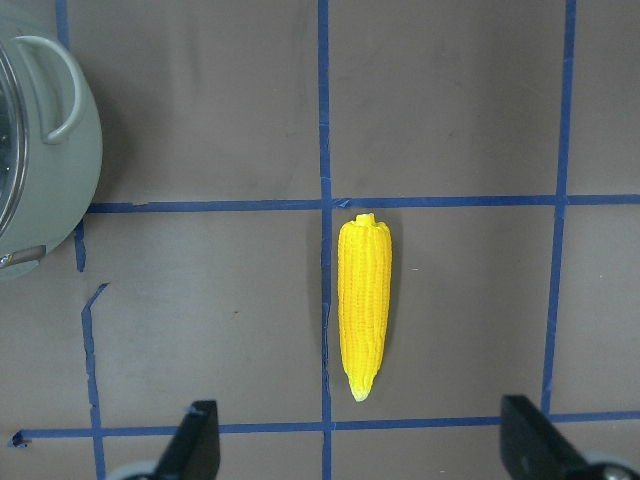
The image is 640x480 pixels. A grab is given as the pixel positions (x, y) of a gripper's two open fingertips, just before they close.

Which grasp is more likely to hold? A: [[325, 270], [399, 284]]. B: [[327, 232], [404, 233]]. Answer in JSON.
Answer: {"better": "A", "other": "off_balance"}

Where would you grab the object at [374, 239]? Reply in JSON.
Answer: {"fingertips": [[327, 308], [395, 308]]}

